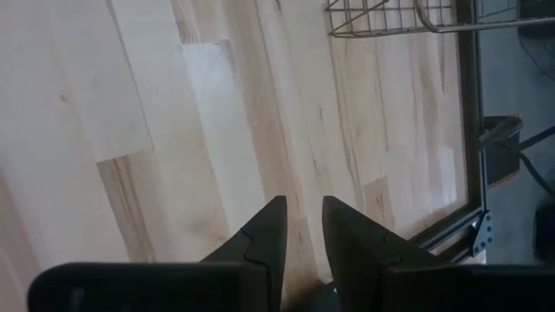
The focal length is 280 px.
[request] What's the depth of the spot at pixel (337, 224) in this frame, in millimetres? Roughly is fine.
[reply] roughly 84 mm
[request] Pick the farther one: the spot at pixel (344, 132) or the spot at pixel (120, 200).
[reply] the spot at pixel (344, 132)
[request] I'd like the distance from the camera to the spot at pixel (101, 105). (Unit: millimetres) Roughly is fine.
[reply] roughly 215 mm
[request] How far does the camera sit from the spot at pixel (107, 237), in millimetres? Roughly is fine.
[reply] roughly 224 mm
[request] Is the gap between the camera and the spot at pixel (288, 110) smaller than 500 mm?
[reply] yep
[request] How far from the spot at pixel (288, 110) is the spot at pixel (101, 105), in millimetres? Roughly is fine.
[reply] roughly 166 mm
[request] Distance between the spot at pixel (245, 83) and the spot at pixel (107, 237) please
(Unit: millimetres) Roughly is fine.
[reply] roughly 177 mm
